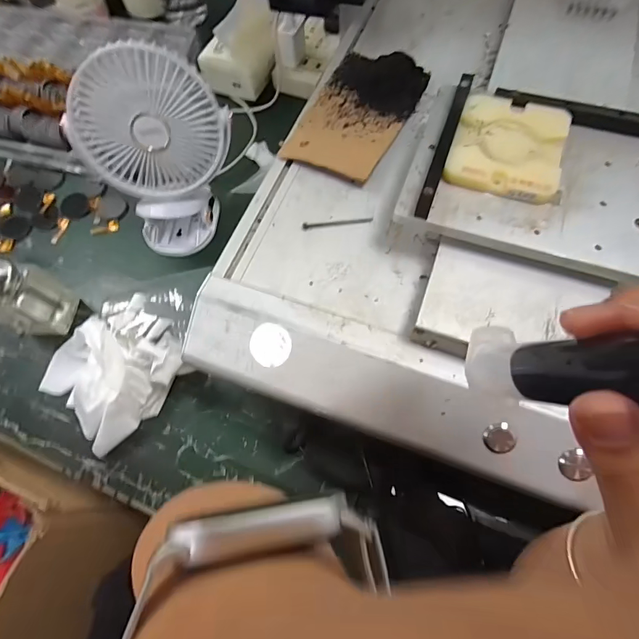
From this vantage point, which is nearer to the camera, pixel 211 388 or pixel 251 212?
pixel 251 212

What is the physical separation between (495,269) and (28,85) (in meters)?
0.68

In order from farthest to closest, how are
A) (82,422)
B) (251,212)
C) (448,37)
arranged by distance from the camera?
(448,37) > (82,422) > (251,212)

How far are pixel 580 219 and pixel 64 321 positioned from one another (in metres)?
0.53

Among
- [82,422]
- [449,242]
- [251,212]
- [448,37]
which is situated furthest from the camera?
[448,37]

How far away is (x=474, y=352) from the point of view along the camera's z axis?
0.19 m

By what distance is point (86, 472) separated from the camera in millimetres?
392

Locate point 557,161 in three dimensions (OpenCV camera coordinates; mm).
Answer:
(177, -117, 284)

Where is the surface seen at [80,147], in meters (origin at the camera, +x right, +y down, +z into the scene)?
(-0.249, -0.180, 0.399)

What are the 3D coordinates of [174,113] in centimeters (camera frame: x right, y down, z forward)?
(-15.2, -21.5, 40.0)

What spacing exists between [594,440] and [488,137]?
26.3 cm

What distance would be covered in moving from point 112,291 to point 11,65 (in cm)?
42.9

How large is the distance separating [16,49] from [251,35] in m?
0.45

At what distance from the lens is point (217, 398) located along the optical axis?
41.6 centimetres

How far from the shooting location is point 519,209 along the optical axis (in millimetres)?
274

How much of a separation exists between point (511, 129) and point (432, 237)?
100 millimetres

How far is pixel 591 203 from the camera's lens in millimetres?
275

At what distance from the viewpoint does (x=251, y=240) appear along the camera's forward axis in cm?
32.9

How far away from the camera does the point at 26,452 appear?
1.322ft

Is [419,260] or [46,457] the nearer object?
[419,260]

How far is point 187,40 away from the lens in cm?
64.8

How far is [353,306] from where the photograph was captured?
29.4cm

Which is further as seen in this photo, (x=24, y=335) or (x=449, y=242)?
(x=24, y=335)
